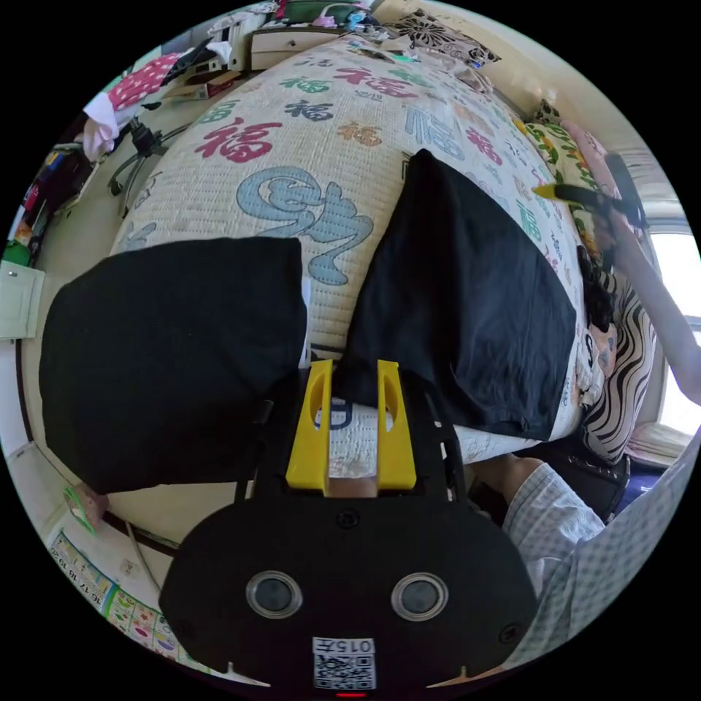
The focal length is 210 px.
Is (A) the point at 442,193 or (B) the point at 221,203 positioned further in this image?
(A) the point at 442,193

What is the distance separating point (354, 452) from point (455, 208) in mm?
348

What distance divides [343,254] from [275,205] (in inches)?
3.97

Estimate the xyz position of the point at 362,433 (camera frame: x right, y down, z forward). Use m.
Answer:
(0.011, 0.088, 0.229)

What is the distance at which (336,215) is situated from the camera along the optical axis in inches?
8.43

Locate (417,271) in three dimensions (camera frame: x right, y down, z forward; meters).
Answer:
(0.081, -0.108, 0.236)

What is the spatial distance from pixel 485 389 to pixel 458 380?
0.084 metres

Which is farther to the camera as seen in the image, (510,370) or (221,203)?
(510,370)

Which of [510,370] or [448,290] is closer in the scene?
[448,290]

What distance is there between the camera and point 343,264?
22.6cm

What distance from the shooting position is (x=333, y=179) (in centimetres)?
20.3

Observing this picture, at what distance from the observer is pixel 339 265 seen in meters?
0.225

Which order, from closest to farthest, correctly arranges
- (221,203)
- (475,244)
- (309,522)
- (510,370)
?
(309,522), (221,203), (475,244), (510,370)

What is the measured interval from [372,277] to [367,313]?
44mm

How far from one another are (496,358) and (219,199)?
44.6 cm

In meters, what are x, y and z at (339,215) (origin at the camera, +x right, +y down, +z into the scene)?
(-0.017, -0.173, 0.215)

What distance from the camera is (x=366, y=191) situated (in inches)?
8.67

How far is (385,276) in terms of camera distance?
0.232m

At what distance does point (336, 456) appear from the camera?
220mm

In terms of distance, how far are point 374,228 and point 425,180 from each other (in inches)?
4.97

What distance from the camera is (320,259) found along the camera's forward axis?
21.8cm

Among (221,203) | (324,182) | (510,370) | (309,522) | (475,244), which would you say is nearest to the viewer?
(309,522)

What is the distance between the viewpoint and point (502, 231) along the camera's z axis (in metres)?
0.257
